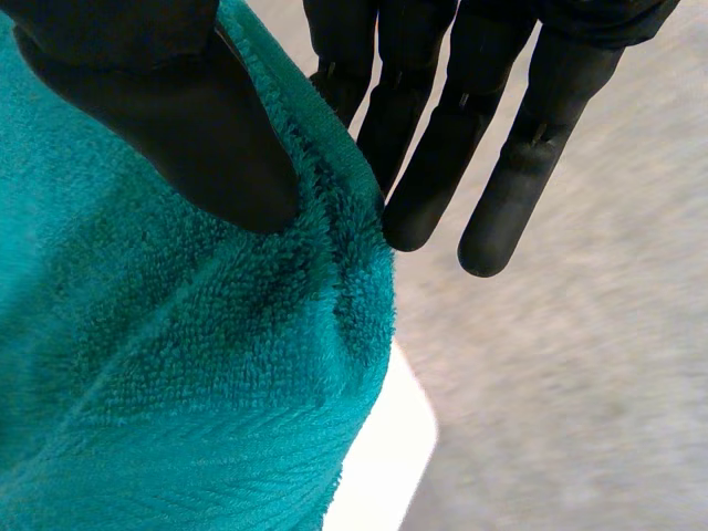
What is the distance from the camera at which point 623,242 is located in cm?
59.1

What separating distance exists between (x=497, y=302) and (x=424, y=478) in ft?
1.222

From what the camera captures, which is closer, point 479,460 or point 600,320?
point 600,320

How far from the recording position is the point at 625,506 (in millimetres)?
661

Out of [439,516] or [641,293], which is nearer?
[641,293]

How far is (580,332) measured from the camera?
638mm

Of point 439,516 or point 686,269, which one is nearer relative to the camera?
point 686,269

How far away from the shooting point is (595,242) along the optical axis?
606 mm

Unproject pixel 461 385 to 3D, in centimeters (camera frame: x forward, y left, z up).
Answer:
(73.6, -18.9, -20.9)

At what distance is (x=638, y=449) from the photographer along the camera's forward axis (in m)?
0.637

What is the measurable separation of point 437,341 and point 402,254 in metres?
0.158

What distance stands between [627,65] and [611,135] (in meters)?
0.086

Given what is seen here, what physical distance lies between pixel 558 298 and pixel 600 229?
0.114m

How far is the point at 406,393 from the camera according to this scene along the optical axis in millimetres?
726

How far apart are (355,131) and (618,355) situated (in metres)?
0.525

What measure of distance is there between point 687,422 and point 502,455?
0.269 m

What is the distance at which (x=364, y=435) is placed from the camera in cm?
58.2

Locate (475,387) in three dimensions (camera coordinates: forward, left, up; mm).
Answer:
(725, -208, -210)

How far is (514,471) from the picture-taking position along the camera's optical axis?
0.727 m

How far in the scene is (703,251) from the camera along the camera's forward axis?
0.556 metres

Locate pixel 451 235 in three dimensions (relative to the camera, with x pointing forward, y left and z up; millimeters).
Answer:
(689, -160, 42)
